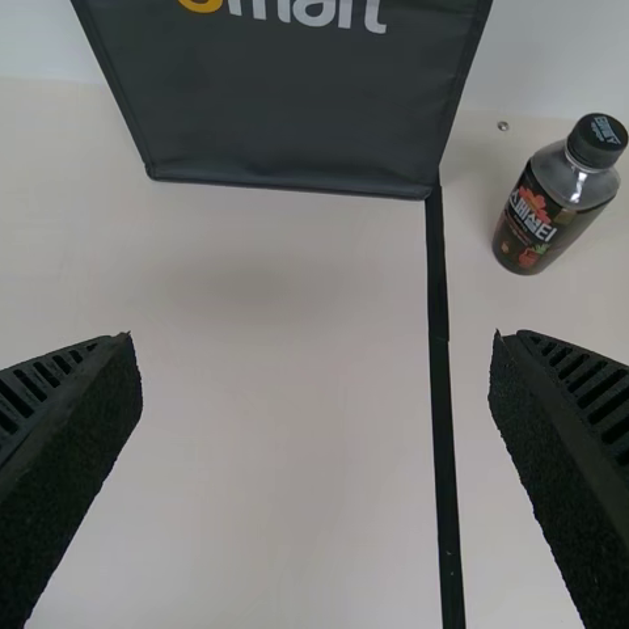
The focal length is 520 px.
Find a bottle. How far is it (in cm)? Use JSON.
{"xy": [568, 182], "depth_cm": 39.5}
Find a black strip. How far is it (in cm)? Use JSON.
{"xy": [434, 210], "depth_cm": 53.3}
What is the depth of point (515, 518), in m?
0.41
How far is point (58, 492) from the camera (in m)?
0.08
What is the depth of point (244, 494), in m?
0.40
